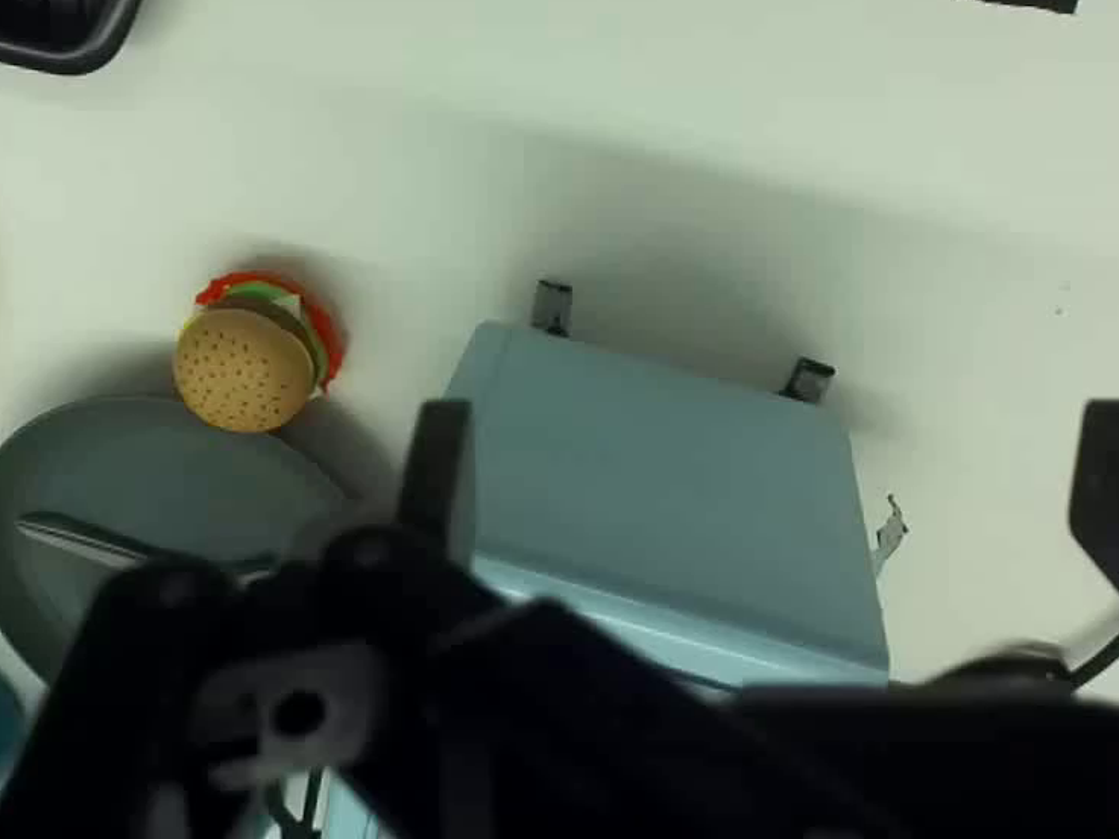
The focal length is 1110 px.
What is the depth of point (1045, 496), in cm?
56.7
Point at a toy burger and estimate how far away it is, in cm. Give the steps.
Location: (261, 351)
Opposite edges: (197, 413), (308, 292)
Size in the image = √((308 − 197)² + (413 − 292)²) = 164 px
True size ≈ 7.9 cm
Depth = focal length × true size / size in the image = 1110 × 7.9 / 164 = 53.5 cm
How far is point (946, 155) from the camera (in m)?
0.502
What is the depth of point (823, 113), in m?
0.502
